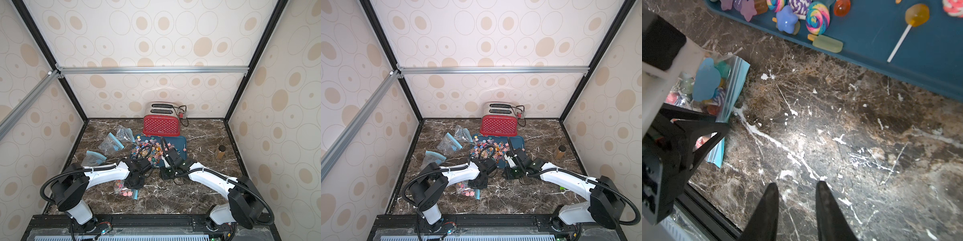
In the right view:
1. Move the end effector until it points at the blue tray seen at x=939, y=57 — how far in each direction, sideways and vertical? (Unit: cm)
right 10.9 cm, then up 6.0 cm
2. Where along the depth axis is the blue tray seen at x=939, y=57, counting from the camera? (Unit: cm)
12.2 cm
